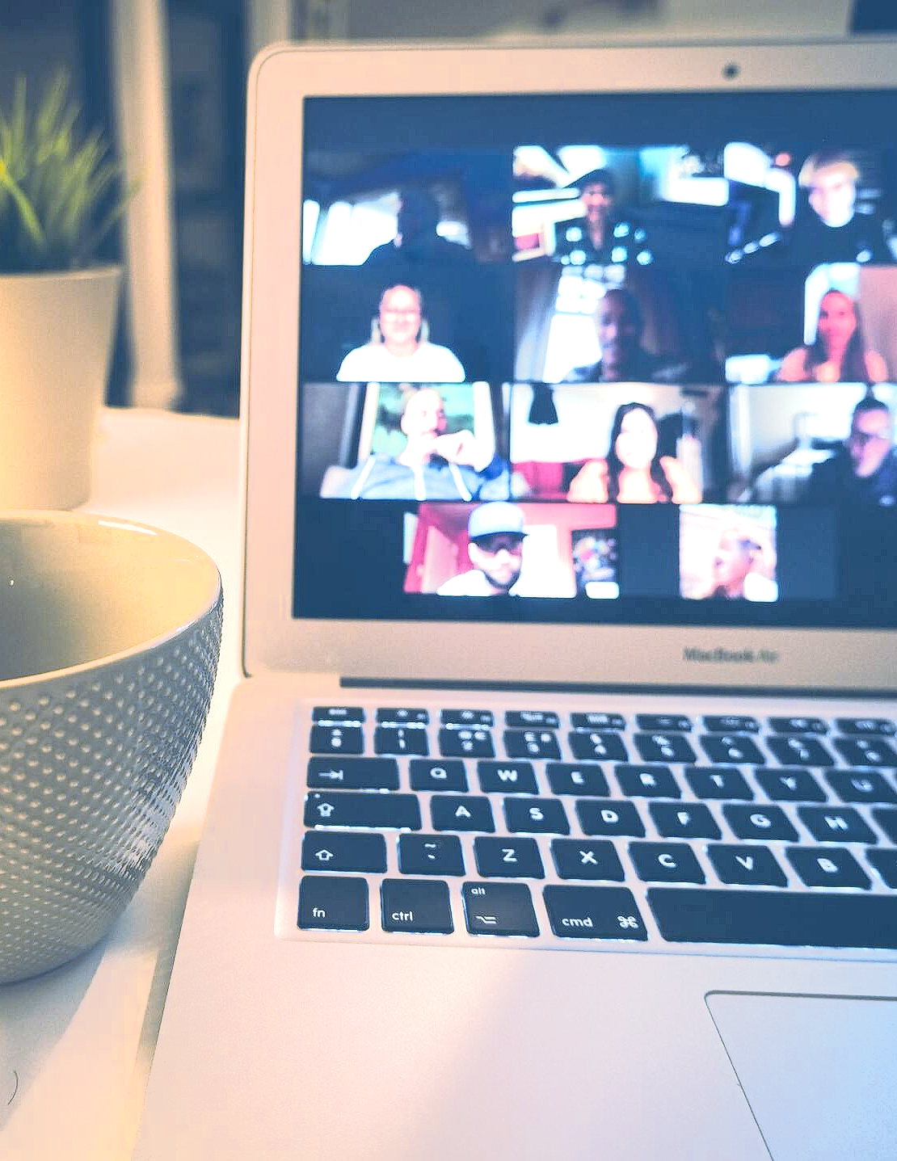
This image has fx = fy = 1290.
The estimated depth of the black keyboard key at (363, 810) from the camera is 13.4 inches.
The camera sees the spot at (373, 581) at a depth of 16.5 inches.
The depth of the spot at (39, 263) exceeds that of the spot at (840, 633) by 2.6 inches.
